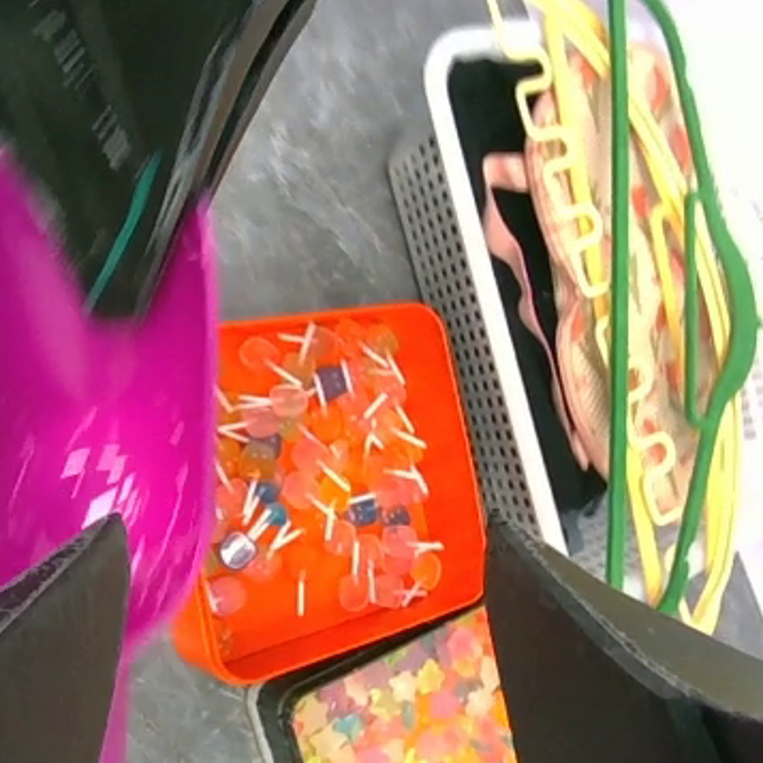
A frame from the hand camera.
lateral correction for the purple scoop near [86, 417]	left
distance camera to the purple scoop near [86, 417] (centimetres)	20
